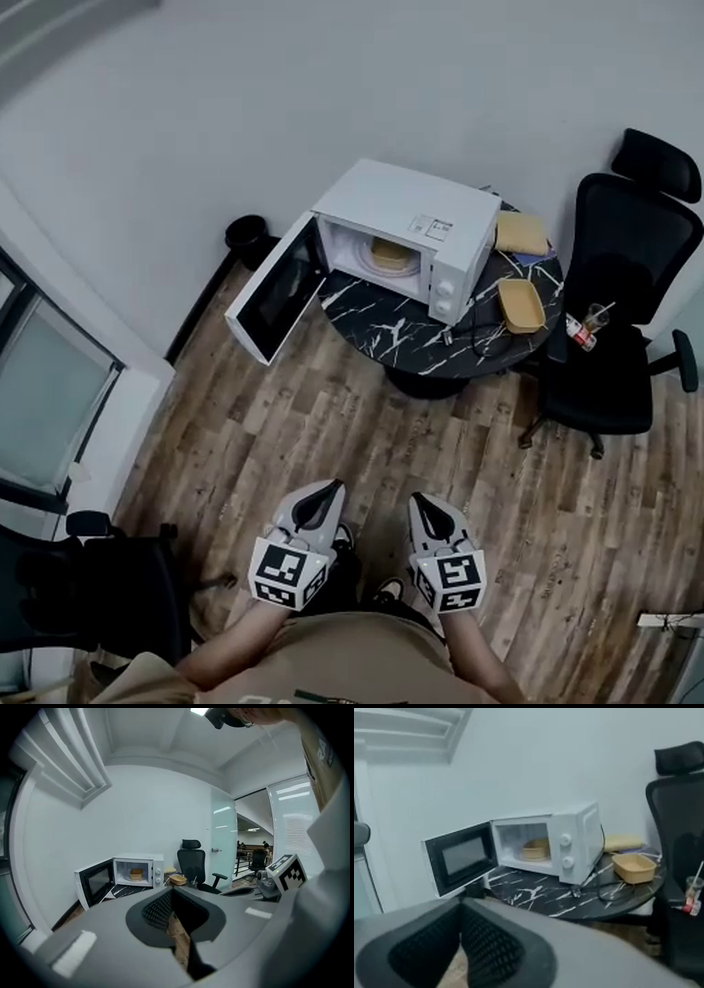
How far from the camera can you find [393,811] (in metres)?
1.035

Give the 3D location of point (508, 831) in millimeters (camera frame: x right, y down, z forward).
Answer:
(-107, -85, 880)

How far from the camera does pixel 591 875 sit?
67.0 cm

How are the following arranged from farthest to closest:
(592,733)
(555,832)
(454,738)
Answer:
(454,738) → (592,733) → (555,832)

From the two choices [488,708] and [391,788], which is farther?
[488,708]

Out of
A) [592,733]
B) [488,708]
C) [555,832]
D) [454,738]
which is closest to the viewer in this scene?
[555,832]

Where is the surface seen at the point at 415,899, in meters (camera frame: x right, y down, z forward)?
(-1.002, 0.535, 1.288)

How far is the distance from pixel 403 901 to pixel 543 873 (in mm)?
1292

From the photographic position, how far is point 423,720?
1065mm

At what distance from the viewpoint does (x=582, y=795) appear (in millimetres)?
1114

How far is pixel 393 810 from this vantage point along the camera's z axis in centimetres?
103.4

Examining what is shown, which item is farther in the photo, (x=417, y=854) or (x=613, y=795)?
(x=417, y=854)

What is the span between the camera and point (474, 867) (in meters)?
0.730

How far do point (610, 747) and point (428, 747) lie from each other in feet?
5.274

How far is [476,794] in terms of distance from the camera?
1475mm

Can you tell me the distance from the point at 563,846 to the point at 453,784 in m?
1.489

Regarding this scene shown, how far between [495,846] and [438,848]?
0.310 metres

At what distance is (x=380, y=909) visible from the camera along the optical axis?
1183 millimetres

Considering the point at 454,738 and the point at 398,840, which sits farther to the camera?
the point at 454,738

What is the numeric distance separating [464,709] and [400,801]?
1.075m

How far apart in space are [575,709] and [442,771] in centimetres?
134.6

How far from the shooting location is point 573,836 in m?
0.548

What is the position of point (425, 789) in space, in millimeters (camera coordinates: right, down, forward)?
(-954, -545, 1287)
